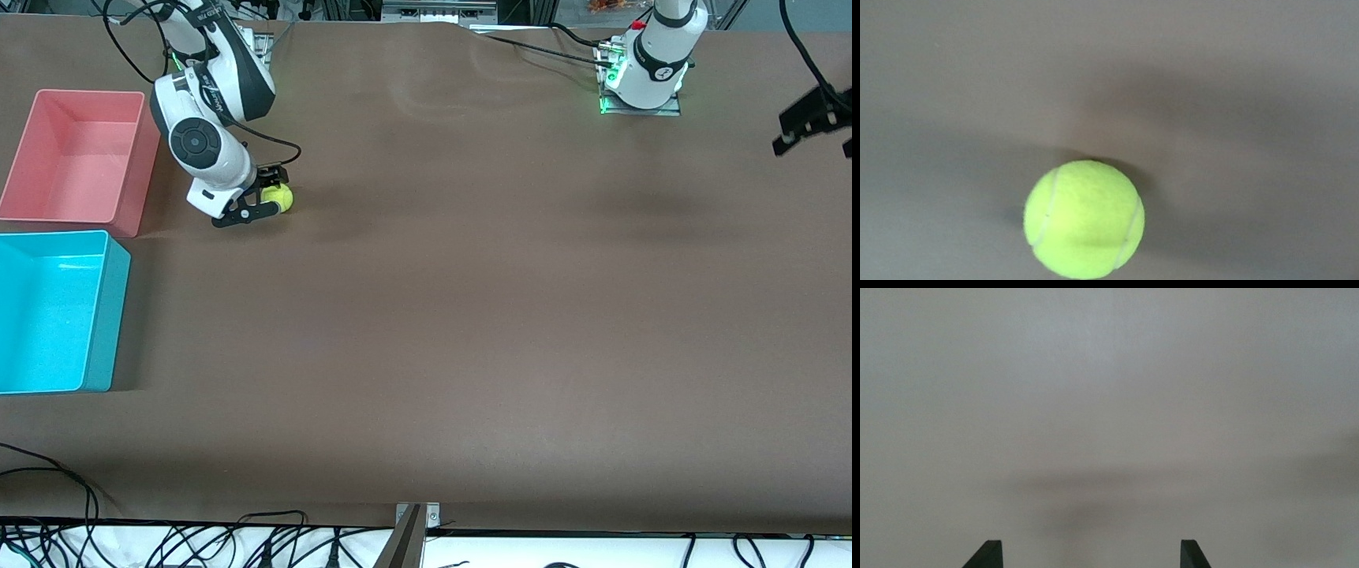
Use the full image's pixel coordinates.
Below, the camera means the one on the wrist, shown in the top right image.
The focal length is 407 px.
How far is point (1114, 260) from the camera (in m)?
0.19
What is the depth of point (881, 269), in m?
0.25
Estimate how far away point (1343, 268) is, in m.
0.25
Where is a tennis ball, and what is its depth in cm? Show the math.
Position in the image: (1084, 219)
Opposite edges: (1031, 247), (1137, 193)
Size in the image = sqrt((1137 - 1031)**2 + (247 - 193)**2) = 119 px
Actual size ~ 5.7 cm
Distance = focal length * actual size / size in the image = 407 * 5.7 / 119 = 19.5 cm
